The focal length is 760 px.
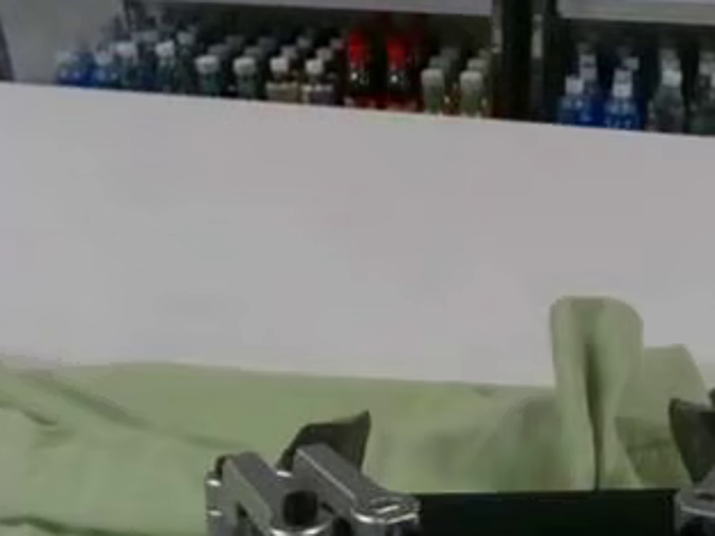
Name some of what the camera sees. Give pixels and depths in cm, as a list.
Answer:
- shirt (40,450): 34.2 cm

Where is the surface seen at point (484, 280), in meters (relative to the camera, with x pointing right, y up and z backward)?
(0.071, -0.007, -0.412)

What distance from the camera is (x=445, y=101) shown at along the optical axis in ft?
4.45

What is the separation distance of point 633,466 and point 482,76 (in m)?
1.15

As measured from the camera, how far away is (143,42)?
1568 millimetres

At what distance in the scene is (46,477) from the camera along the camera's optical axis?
0.33m

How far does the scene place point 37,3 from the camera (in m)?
1.60

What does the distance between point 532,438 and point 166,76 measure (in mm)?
1359

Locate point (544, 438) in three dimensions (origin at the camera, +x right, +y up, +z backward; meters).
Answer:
(0.074, -0.067, -0.292)

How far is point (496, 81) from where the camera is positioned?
1.22 meters

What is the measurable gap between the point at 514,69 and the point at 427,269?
2.792ft

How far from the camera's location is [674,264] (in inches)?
15.96

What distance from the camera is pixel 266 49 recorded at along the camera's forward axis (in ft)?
5.02

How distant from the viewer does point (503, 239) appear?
44.6cm

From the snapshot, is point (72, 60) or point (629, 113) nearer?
point (629, 113)

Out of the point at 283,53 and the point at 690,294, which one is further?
the point at 283,53

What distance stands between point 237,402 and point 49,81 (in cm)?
149.9

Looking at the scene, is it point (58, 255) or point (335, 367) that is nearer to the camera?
point (335, 367)
